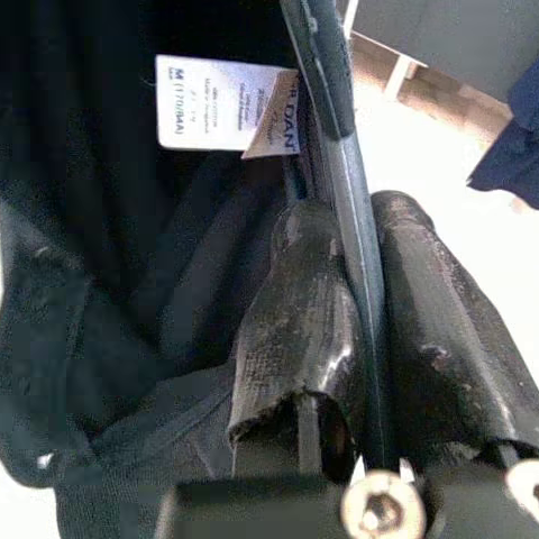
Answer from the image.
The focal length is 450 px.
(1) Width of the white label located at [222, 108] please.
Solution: 2.2 centimetres
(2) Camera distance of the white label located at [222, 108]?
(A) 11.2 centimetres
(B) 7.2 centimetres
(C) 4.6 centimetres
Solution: (A) 11.2 centimetres
